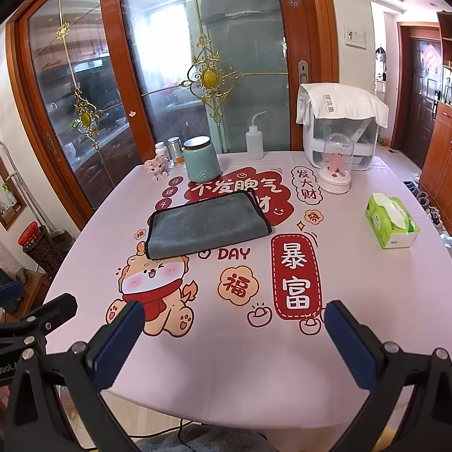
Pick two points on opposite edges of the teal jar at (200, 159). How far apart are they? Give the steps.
True size ≈ 10.3 cm
Edge pixels: (185, 164), (216, 155)
Apparent size = sqrt((216 - 185)^2 + (164 - 155)^2) = 32 px
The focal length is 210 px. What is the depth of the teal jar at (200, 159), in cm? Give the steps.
Distance = focal length * true size / apparent size = 210 * 10.3 / 32 = 67.6 cm
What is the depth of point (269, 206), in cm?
56.9
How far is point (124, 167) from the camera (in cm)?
100.4
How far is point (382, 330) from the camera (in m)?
0.30
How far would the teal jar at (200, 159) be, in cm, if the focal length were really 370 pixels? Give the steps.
Distance = focal length * true size / apparent size = 370 * 10.3 / 32 = 119.1 cm
